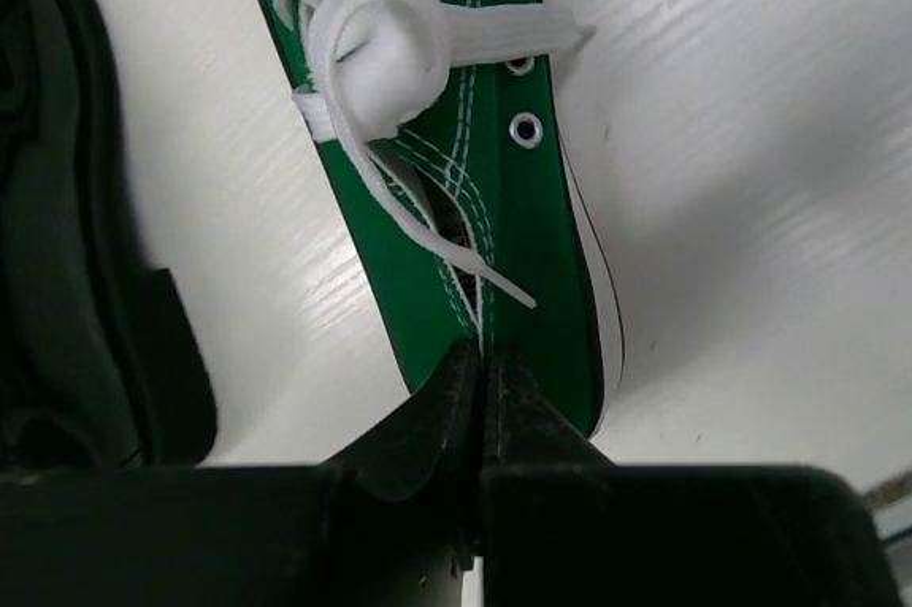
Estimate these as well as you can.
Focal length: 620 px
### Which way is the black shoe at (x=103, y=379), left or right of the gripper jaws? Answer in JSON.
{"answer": "left"}

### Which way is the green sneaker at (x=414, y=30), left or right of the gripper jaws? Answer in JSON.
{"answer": "left"}

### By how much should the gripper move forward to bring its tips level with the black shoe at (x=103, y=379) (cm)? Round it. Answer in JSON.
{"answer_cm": 2}

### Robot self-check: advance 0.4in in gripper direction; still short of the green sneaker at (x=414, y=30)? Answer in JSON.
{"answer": true}

